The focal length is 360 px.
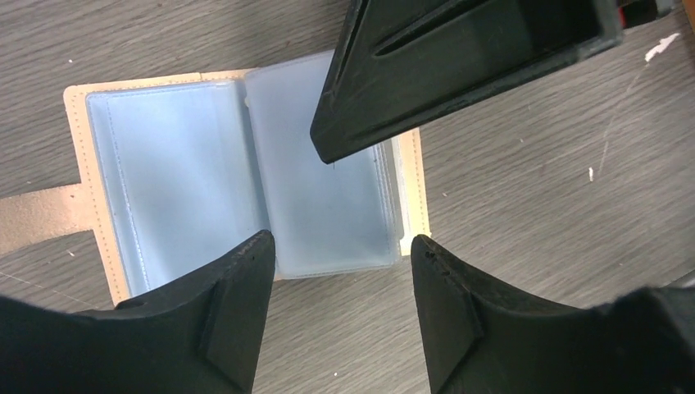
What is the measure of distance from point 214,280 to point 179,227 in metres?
0.09

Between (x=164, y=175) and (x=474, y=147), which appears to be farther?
(x=474, y=147)

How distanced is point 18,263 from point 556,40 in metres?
0.22

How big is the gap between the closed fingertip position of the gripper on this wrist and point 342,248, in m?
0.009

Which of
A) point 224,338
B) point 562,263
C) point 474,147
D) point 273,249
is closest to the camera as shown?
point 224,338

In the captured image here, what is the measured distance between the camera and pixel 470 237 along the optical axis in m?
0.20

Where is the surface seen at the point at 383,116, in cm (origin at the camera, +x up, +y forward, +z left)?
(2.4, 10.4, -1.0)

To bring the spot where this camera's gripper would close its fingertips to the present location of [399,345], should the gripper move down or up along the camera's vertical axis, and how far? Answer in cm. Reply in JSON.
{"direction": "down", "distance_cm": 6.5}

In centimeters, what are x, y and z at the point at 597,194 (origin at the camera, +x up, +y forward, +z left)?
(0.3, 21.8, -15.6)

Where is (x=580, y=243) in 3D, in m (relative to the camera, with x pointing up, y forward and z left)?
(-0.027, 0.219, -0.146)

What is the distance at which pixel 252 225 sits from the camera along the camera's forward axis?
0.17 m

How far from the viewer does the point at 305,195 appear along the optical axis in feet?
0.51

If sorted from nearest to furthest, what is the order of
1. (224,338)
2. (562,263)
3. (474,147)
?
(224,338) → (474,147) → (562,263)

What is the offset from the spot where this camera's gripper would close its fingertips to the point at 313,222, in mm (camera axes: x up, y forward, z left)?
(7, 8, 13)

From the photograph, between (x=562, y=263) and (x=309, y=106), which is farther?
(x=562, y=263)

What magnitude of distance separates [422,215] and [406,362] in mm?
86

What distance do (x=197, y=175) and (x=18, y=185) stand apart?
0.247 ft

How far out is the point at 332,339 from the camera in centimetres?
19.1

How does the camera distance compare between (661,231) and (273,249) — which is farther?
(661,231)

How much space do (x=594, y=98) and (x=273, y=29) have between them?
0.19 m

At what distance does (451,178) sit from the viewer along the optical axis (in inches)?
7.72

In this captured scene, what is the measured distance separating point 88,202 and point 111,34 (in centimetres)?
7.5

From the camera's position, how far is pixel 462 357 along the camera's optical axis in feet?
0.27

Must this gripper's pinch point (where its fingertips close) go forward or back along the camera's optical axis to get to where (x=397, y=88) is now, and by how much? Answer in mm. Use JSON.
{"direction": "back", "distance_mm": 50}

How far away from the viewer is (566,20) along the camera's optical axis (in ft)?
0.26

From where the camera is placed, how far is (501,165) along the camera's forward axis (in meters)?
0.20

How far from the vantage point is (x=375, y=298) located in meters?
0.19
